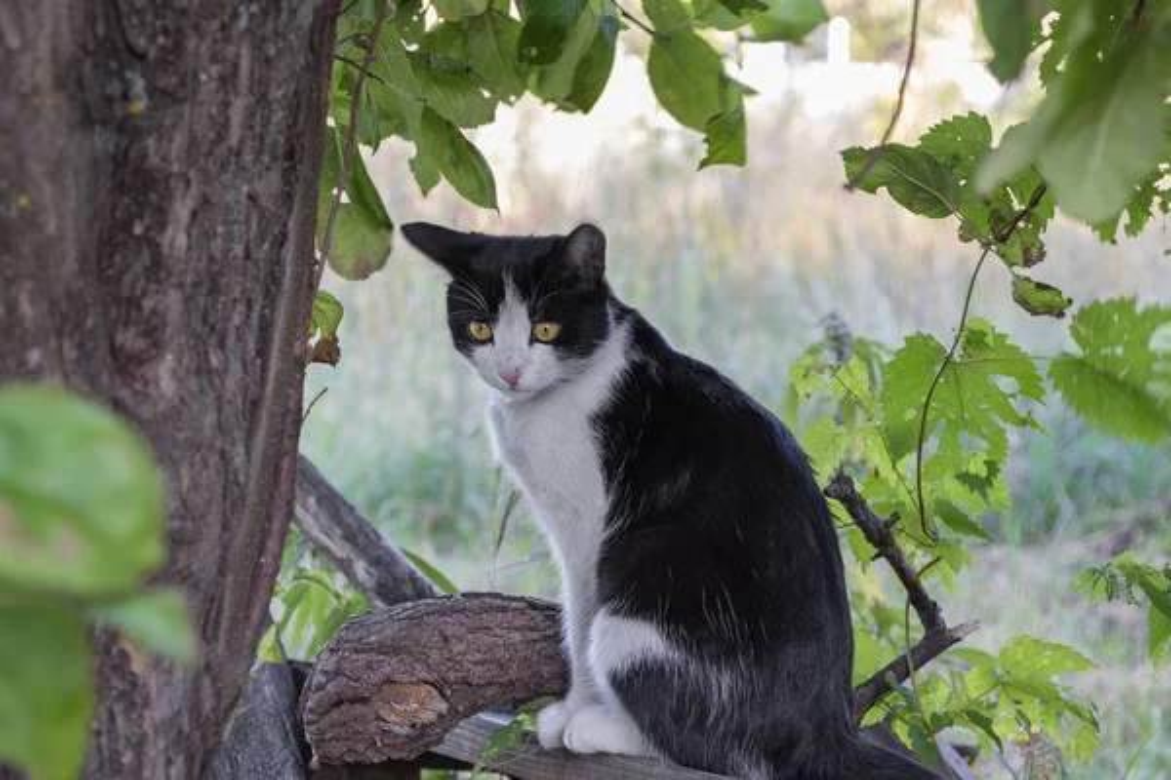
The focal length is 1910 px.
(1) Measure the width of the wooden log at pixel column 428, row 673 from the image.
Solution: roughly 8.6cm
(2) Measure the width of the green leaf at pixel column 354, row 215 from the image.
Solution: roughly 4.2cm
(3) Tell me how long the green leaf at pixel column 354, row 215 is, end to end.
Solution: 9.4cm end to end.
